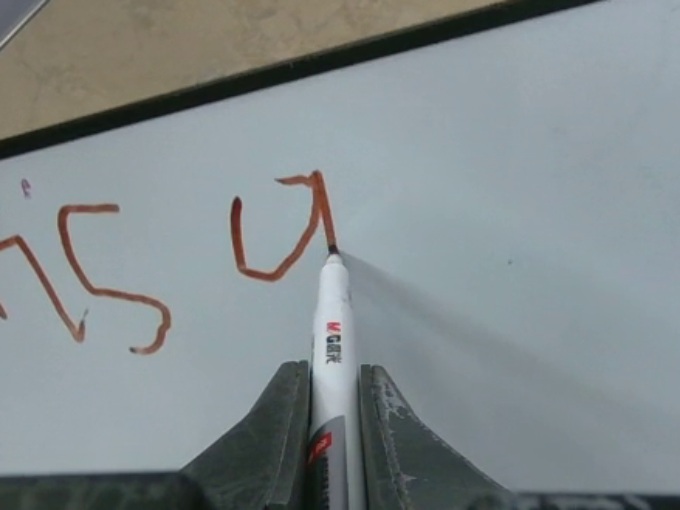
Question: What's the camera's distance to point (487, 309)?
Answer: Around 18.9 centimeters.

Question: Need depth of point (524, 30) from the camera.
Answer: Around 16.2 centimeters.

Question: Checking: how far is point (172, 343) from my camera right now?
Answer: Around 20.9 centimeters.

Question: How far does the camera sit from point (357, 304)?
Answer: Around 19.4 centimeters.

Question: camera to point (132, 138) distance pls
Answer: Around 18.7 centimeters.

